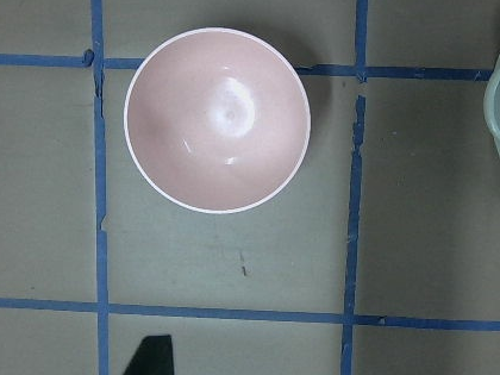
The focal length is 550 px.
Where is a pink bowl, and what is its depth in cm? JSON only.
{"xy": [216, 102], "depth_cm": 49.7}
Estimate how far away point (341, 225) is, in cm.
51.7
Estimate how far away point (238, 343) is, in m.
0.54
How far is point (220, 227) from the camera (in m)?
0.52
